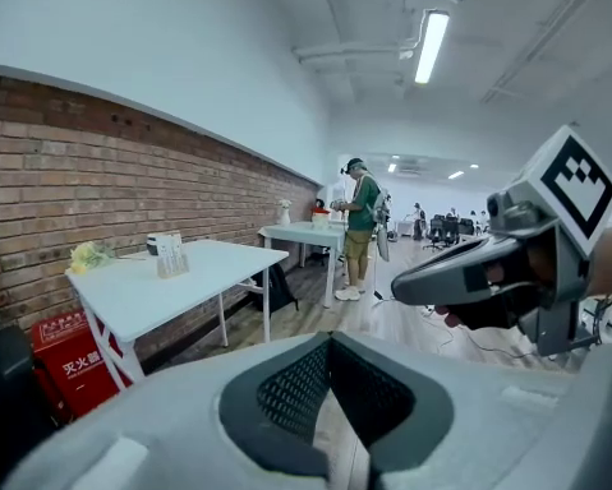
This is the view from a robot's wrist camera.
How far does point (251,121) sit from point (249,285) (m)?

1.23m

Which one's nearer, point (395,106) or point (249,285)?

point (249,285)

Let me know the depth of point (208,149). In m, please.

1.20m

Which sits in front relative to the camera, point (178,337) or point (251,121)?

point (178,337)

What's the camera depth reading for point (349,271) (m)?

2.19m

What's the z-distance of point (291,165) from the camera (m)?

2.14m

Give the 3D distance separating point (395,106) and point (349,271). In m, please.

3.01m

